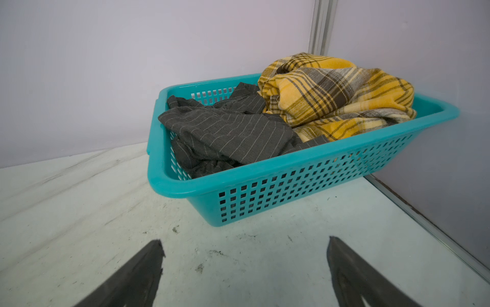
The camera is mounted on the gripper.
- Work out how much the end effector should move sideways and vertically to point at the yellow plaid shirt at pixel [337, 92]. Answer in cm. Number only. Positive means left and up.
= -13.9, 4.4
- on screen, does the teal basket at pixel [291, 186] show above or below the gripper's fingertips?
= above
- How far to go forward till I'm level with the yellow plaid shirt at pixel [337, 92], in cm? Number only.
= 19.2
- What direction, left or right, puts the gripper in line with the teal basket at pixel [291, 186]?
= right
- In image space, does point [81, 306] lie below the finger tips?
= yes
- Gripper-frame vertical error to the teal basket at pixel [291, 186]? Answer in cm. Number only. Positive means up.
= -3.9
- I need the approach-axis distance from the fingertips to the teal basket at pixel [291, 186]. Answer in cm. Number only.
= 9.9
